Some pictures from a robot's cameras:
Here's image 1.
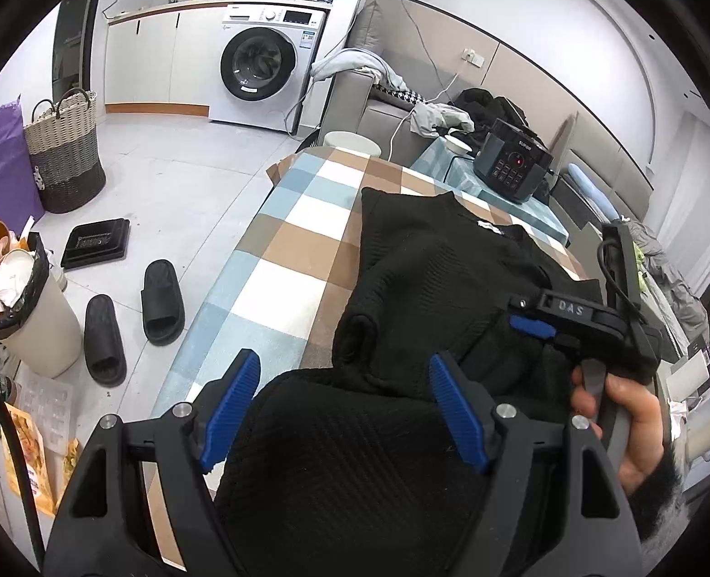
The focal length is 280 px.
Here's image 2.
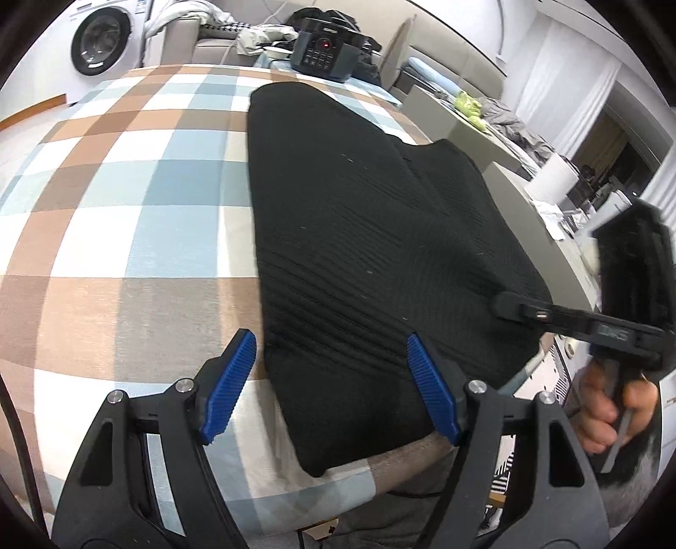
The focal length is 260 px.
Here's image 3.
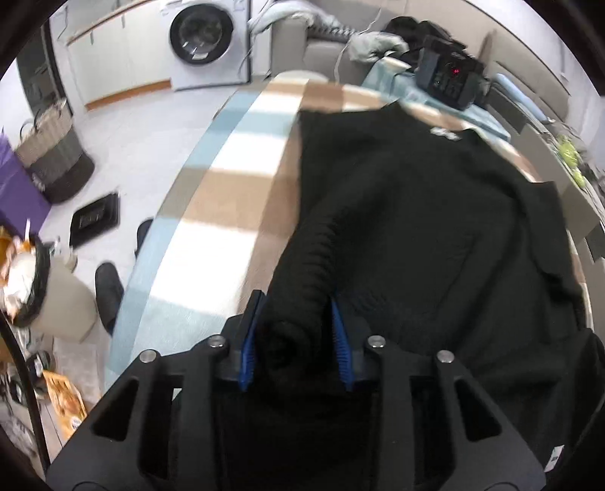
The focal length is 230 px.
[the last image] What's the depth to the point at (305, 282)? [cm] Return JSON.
{"estimate_cm": 11}
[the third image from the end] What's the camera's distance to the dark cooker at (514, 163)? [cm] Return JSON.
{"estimate_cm": 88}
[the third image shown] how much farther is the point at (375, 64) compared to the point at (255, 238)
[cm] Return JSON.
{"estimate_cm": 86}
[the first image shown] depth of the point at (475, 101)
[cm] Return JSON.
{"estimate_cm": 164}
